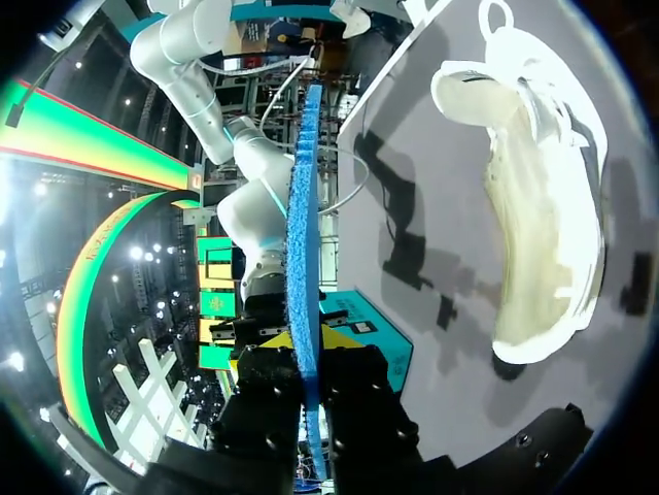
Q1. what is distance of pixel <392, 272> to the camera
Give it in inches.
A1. 18.5in

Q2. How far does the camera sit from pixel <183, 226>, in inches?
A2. 221.2in

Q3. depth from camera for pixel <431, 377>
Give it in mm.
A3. 294mm

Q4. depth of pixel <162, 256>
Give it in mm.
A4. 4701mm

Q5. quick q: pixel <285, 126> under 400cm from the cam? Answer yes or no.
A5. Yes

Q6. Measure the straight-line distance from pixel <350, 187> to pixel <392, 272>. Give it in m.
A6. 0.394m

